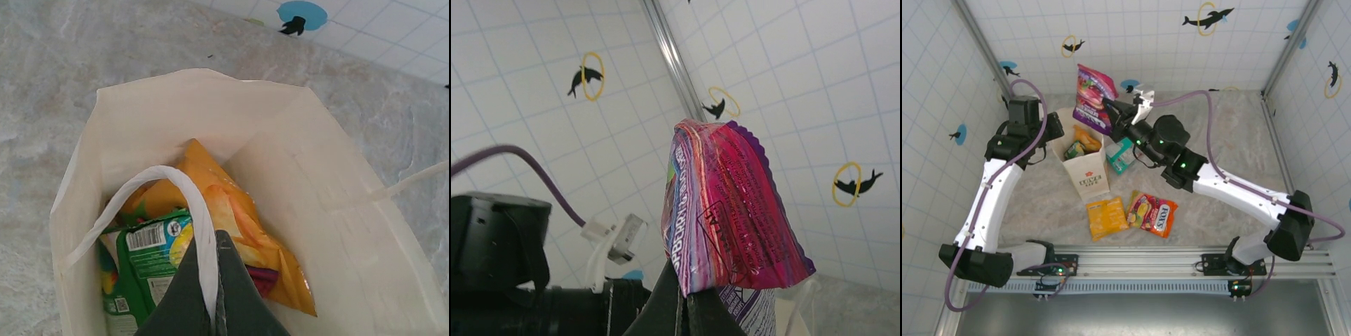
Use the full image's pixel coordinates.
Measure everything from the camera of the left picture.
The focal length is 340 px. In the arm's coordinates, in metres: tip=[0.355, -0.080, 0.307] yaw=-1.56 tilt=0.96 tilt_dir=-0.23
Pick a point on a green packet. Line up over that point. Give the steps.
Green packet: pixel (139, 263)
Going straight down, the gripper lands at: (129, 275)
Error right in the image ~ 0.006 m
Error up in the image ~ 0.009 m
Image right, in the arm's axes = (cos(yaw), sin(yaw)) = (cos(-1.56), sin(-1.56)) = (0.011, -1.000)
Image up, in the arm's axes = (-sin(yaw), cos(yaw)) = (1.000, 0.011)
Move = error right * image right + error up * image up = 0.006 * (0.011, -1.000) + 0.009 * (1.000, 0.011) = (0.009, -0.006) m
Target = tip + move = (0.355, -0.080) + (0.009, -0.006) = (0.364, -0.086) m
Distance to move = sqrt(0.009**2 + (-0.006)**2) = 0.011 m
Lined up before moving (within 0.02 m)? 0.011 < 0.02, so yes
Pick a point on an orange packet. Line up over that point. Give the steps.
Orange packet: pixel (233, 221)
Going straight down, the gripper lands at: (129, 275)
Error right in the image ~ 0.064 m
Error up in the image ~ 0.035 m
Image right, in the arm's axes = (cos(yaw), sin(yaw)) = (cos(-1.56), sin(-1.56)) = (0.011, -1.000)
Image up, in the arm's axes = (-sin(yaw), cos(yaw)) = (1.000, 0.011)
Move = error right * image right + error up * image up = 0.064 * (0.011, -1.000) + 0.035 * (1.000, 0.011) = (0.036, -0.064) m
Target = tip + move = (0.355, -0.080) + (0.036, -0.064) = (0.391, -0.144) m
Distance to move = sqrt(0.036**2 + (-0.064)**2) = 0.073 m
Lined up before moving (within 0.02 m)? 0.073 >= 0.02, so no
